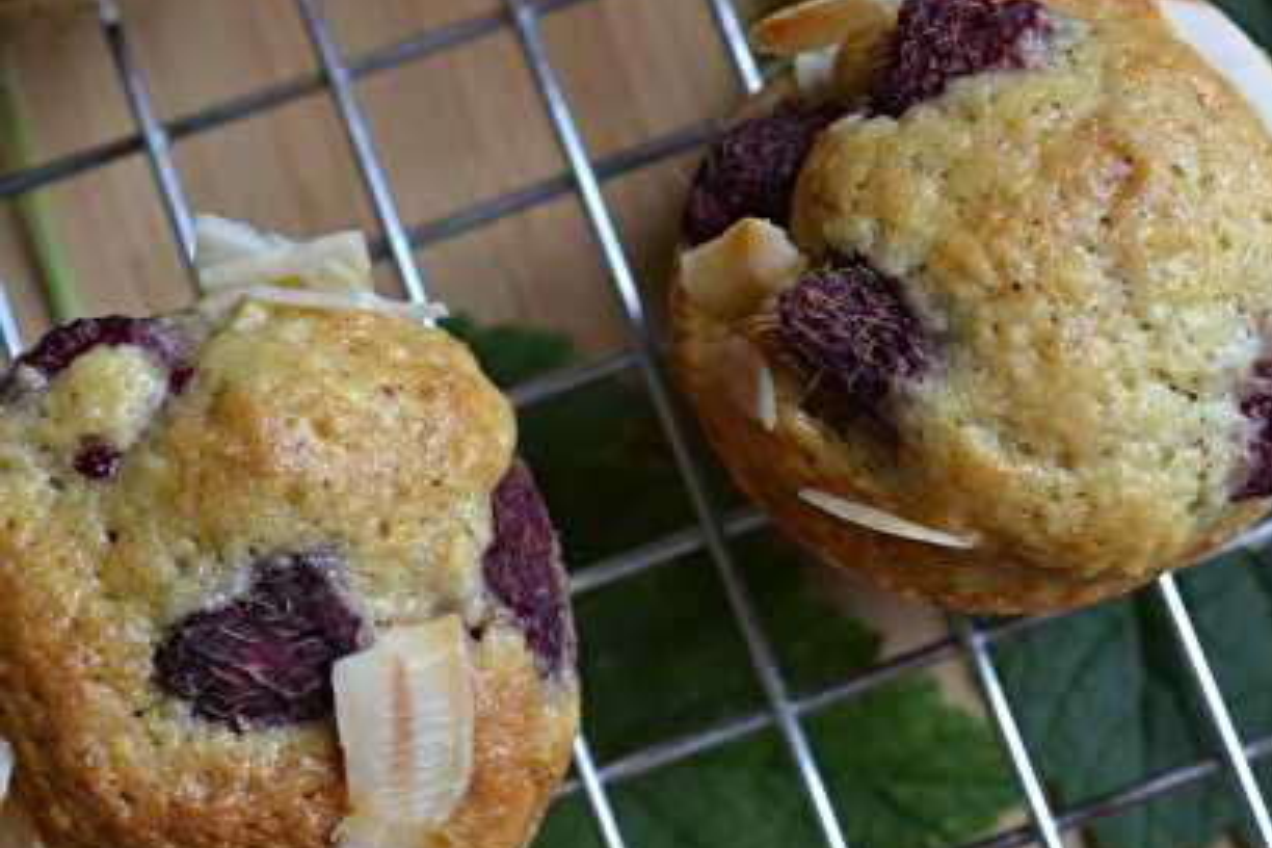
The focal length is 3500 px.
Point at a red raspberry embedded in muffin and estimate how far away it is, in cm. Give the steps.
Pixel: (528, 568)
Edges: (509, 469), (553, 671)
Size in pixels = √((553 − 509)² + (671 − 469)²) = 207 px
Physical size ≈ 2.0 cm
Distance = focal length × physical size ÷ size in pixels = 3500 × 2.0 ÷ 207 = 33.8 cm
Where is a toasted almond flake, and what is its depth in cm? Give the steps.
Pixel: (291, 272)
Edges: (197, 254), (447, 310)
Size in pixels = √((447 − 197)² + (310 − 254)²) = 256 px
Physical size ≈ 2.5 cm
Distance = focal length × physical size ÷ size in pixels = 3500 × 2.5 ÷ 256 = 34.2 cm
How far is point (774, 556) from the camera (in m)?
0.380
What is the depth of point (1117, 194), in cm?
32.7
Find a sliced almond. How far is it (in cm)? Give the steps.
Pixel: (325, 300)
Edges: (204, 300), (447, 310)
Size in pixels = √((447 − 204)² + (310 − 300)²) = 243 px
Physical size ≈ 2.3 cm
Distance = focal length × physical size ÷ size in pixels = 3500 × 2.3 ÷ 243 = 33.1 cm
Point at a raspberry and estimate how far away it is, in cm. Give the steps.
Pixel: (263, 650)
Edges: (176, 696), (344, 603)
Size in pixels = √((344 − 176)² + (696 − 603)²) = 192 px
Physical size ≈ 1.8 cm
Distance = focal length × physical size ÷ size in pixels = 3500 × 1.8 ÷ 192 = 32.8 cm
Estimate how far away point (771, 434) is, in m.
0.338
